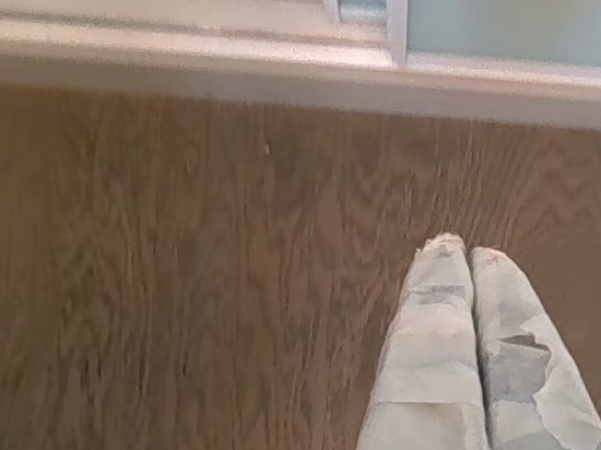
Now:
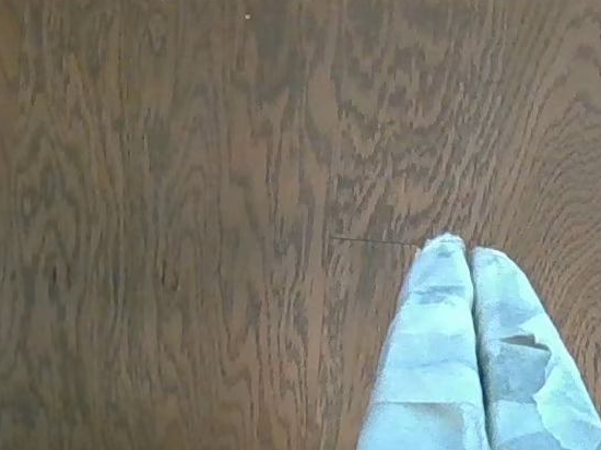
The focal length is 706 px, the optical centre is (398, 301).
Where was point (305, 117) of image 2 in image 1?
[314, 230]
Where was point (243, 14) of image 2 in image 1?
[263, 147]
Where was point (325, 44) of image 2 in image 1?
[331, 170]
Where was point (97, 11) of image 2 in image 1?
[142, 145]
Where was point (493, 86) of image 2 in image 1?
[474, 204]
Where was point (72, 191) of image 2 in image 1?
[109, 292]
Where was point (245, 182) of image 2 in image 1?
[260, 285]
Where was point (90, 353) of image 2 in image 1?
[113, 436]
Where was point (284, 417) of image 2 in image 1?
out of view
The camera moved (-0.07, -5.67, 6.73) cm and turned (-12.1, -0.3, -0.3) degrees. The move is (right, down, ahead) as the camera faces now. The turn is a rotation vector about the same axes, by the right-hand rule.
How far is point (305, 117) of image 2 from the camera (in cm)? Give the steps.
Same point in image 1: (314, 230)
Lens distortion: small
Corrected for the turn = (314, 230) rotated by (12.1, 0.3, 0.3) degrees = (315, 73)
Disparity in y = 73 - 117 = -44 px
Pixels from centre = 73 - 301 = -228 px
Depth = (focal length × move down - pixels from centre × move ahead) / disparity = (706 × (-5.67) - (-228) × 6.73) / (-44) = (-4003.02 - (-1534.44)) / (-44) = -2468.58 / (-44) = 56.1 cm
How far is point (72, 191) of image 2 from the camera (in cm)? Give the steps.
Same point in image 1: (109, 292)
Lens distortion: small
Corrected for the turn = (109, 292) rotated by (12.1, 0.3, 0.3) degrees = (106, 139)
Disparity in y = 139 - 191 = -52 px
Pixels from centre = 139 - 301 = -162 px
Depth = (focal length × move down - pixels from centre × move ahead) / disparity = (706 × (-5.67) - (-162) × 6.73) / (-52) = (-4003.02 - (-1090.26)) / (-52) = -2912.76 / (-52) = 56.0 cm
